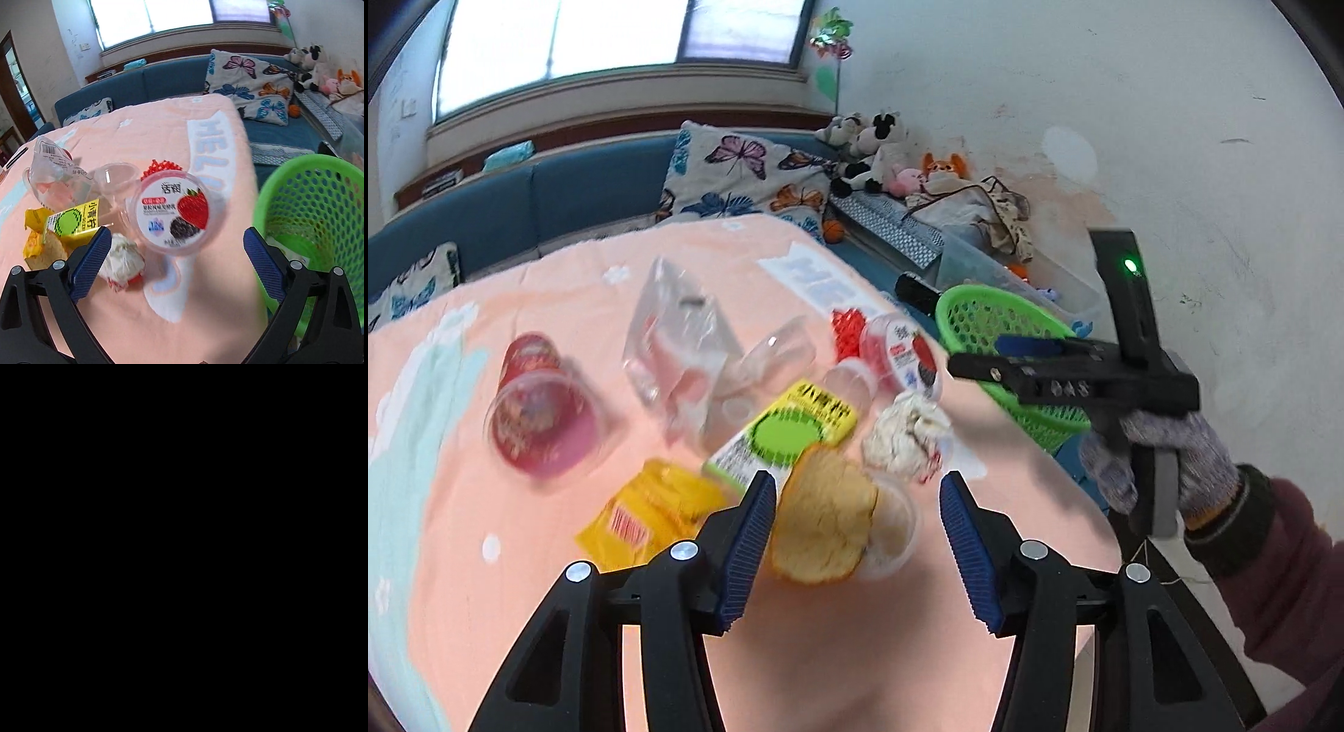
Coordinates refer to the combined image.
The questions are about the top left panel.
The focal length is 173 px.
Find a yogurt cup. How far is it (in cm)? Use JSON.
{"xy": [174, 214], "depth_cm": 16.7}
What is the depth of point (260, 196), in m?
0.19
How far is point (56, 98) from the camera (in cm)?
140.6
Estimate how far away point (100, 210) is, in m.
0.19
